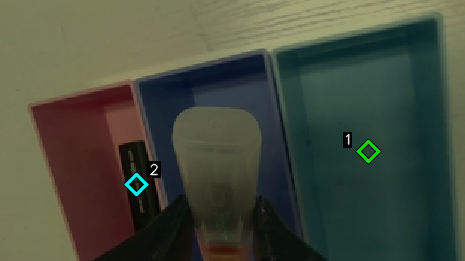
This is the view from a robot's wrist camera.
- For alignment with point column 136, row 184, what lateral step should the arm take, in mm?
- 70 mm to the left, approximately.
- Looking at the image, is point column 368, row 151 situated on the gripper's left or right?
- For point column 368, row 151, it's right.
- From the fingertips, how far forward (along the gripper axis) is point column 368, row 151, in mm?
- 79 mm from the fingertips.
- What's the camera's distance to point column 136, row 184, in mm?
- 280 mm.
